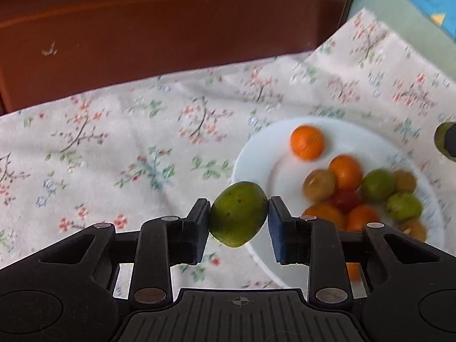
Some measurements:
Want the floral cloth at (74, 143) farther from the image centre? Push it from which side, left or right?
(1) left
(2) right
-> (2) right
Is less or more of the brown wooden cabinet at (157, 18) found on the photo's right half than on its left half?
(1) more
(2) less
-> (2) less
